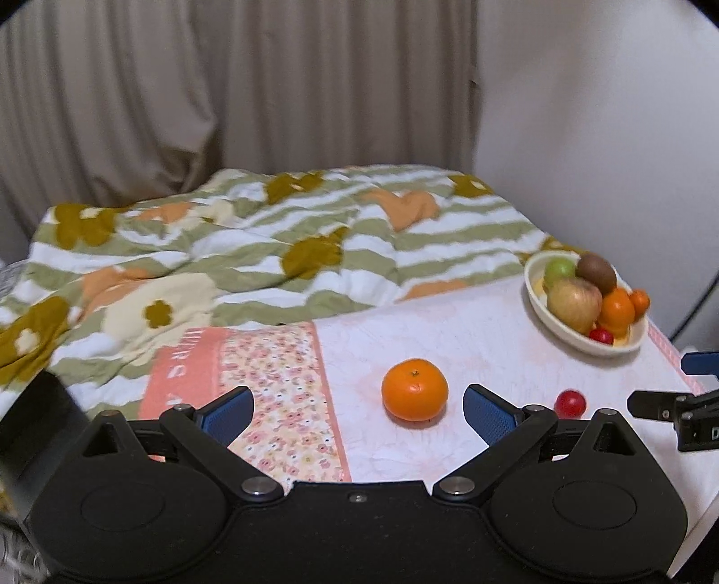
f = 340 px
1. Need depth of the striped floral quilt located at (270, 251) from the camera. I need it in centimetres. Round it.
I'd estimate 79 centimetres.
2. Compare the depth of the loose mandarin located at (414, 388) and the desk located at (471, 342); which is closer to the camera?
Should be the loose mandarin.
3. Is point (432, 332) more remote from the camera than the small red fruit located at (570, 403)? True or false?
True.
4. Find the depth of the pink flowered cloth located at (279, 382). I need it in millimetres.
Roughly 320 millimetres from the viewpoint.
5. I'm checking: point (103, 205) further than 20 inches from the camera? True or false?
True.
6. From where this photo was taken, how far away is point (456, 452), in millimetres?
Roughly 264 millimetres from the viewpoint.
